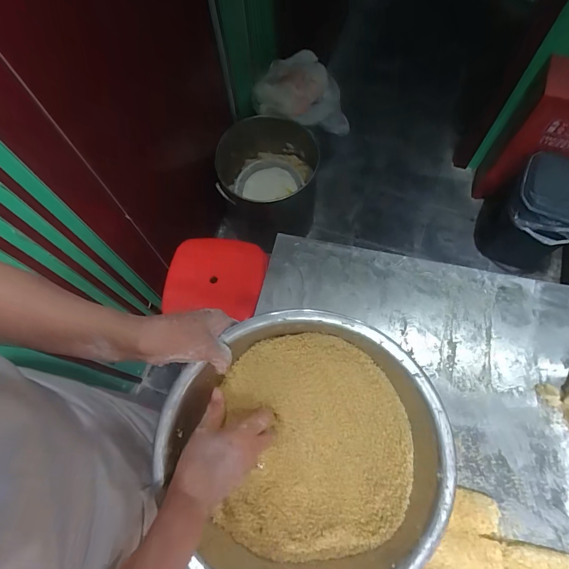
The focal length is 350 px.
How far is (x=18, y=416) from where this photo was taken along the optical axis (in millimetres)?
233

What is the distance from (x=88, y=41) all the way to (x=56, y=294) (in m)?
0.848

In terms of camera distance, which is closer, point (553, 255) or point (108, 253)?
point (108, 253)

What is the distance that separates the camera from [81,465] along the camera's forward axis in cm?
32.2

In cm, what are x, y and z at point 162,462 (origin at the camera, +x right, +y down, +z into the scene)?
(-13.6, 19.9, 39.6)

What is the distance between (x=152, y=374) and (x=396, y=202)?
4.565ft

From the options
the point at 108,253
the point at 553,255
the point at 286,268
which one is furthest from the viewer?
the point at 553,255

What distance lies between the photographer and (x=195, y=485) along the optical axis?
36.9 cm

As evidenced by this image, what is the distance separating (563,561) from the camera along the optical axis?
49.0 centimetres

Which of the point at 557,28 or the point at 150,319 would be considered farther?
the point at 557,28

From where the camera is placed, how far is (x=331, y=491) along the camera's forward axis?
463 mm

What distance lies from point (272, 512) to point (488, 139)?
1.776 m

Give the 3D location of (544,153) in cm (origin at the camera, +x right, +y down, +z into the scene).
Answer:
(97.4, -49.1, 132.8)

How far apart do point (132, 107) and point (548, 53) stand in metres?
1.398

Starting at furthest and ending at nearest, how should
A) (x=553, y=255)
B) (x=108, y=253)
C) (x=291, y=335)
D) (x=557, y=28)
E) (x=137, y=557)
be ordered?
(x=553, y=255), (x=557, y=28), (x=108, y=253), (x=291, y=335), (x=137, y=557)

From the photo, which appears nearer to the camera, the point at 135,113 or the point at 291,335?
the point at 291,335

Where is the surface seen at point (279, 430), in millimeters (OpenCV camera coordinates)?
(-7, 196, 476)

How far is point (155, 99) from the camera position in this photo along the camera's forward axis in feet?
3.233

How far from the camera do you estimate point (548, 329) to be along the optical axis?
62.4cm

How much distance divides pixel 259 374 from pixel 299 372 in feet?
0.173

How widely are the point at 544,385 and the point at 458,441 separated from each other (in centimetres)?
16.7

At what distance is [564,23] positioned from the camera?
1142 millimetres

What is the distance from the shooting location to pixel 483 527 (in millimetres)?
509
